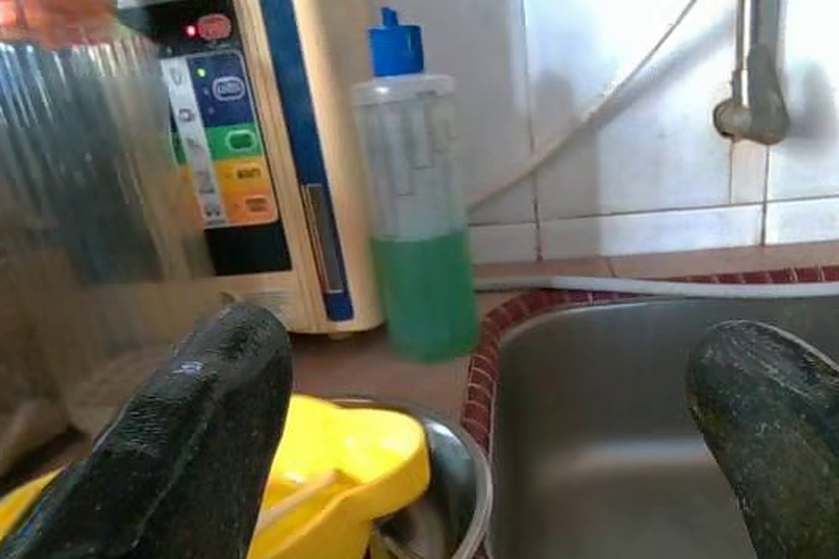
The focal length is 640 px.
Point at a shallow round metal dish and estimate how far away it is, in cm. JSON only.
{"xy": [459, 505], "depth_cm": 23.8}
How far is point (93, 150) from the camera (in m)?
0.302
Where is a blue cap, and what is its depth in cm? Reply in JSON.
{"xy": [397, 50], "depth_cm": 34.5}
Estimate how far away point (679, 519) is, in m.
0.455
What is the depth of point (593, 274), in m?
0.505
